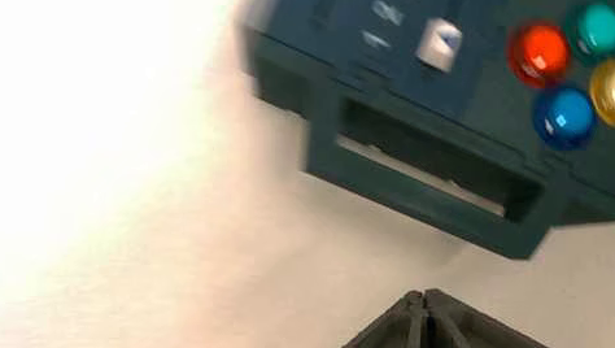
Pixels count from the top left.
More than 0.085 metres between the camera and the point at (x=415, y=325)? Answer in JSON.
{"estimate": true}
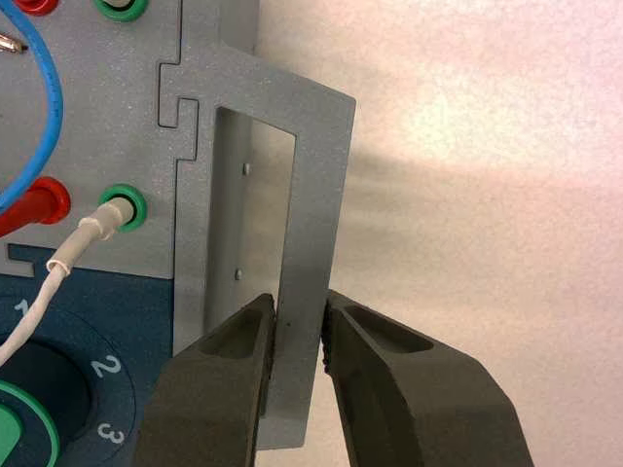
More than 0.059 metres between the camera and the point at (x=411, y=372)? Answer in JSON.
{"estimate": true}
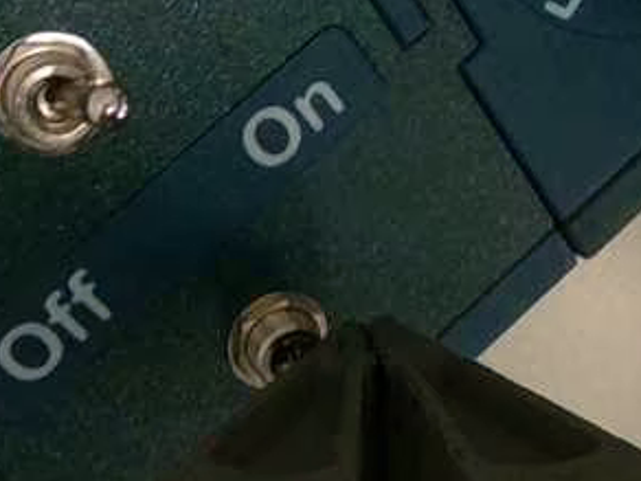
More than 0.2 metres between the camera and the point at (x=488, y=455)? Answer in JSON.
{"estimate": false}
